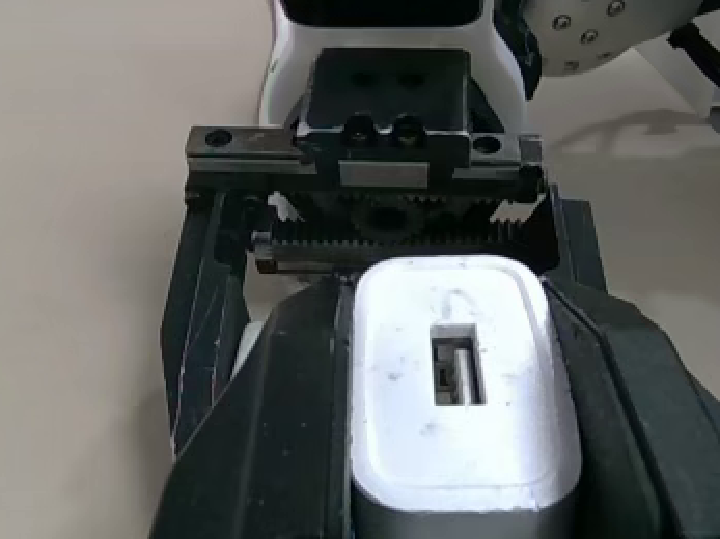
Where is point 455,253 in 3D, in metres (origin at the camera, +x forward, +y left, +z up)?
(0.179, -0.021, 0.003)

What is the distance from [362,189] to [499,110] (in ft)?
0.131

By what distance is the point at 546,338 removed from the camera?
0.088 metres

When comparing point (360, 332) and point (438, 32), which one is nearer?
point (360, 332)

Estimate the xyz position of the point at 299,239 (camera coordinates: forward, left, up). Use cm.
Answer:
(18.1, 1.3, 0.7)

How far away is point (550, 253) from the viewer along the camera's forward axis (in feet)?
0.550

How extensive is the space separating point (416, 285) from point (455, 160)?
0.243 ft

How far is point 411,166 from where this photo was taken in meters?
0.165

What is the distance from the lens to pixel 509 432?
78mm

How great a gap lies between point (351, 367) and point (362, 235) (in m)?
0.098

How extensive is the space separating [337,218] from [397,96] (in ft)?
0.102

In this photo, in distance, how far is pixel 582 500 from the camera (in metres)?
0.077

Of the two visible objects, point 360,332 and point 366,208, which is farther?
point 366,208

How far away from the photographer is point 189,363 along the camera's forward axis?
15.5 cm

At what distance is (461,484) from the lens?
2.91 inches

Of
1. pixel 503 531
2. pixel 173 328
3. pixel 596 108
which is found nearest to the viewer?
pixel 503 531

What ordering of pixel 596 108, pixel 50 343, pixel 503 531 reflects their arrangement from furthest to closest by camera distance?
pixel 596 108 → pixel 50 343 → pixel 503 531

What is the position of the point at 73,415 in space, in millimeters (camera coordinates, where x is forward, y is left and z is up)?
(191, 66, -34)

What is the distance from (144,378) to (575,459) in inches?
5.70

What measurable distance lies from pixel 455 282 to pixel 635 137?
230 millimetres

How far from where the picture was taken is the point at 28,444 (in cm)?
18.5

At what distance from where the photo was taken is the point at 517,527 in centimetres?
7.4

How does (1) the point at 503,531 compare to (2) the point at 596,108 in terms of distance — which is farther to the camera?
(2) the point at 596,108
